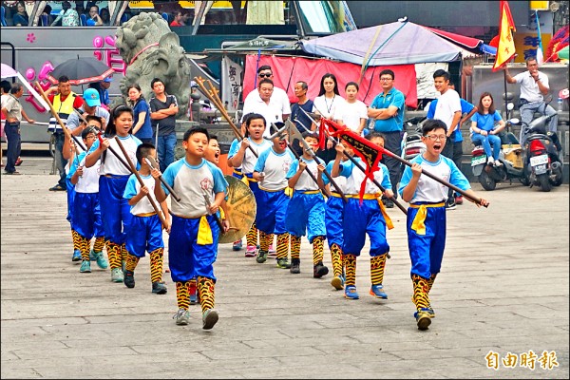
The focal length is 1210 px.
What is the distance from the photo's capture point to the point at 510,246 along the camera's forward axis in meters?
12.6

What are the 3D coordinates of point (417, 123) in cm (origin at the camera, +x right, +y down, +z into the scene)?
(218, -109, 1995)

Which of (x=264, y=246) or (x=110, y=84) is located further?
(x=110, y=84)

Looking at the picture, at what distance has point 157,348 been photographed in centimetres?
775

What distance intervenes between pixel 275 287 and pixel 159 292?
1.02m

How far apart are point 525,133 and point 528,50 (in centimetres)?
1028

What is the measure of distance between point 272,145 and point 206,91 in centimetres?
103

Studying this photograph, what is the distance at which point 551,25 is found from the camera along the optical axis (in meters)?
29.5

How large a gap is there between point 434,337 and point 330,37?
1385 cm

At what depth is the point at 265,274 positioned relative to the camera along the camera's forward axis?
11.1 metres

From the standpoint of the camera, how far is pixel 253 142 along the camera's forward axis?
39.3 ft

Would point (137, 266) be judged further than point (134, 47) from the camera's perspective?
No

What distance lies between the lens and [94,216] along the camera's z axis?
37.4 ft

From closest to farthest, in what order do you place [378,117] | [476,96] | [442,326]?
[442,326] → [378,117] → [476,96]

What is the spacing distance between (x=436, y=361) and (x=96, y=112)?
7875 mm

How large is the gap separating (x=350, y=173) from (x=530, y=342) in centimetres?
265

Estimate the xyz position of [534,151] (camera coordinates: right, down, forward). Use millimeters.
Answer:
(3599, -555, 17469)

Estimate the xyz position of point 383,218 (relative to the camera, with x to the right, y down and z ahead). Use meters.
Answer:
(0.79, 0.23, 9.78)

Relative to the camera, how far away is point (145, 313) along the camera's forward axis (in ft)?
29.8

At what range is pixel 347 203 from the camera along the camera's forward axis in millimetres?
9875

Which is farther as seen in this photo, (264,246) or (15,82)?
(15,82)

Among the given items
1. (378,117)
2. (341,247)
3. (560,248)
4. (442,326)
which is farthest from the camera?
(378,117)

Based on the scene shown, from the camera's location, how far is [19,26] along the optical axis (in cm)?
2375
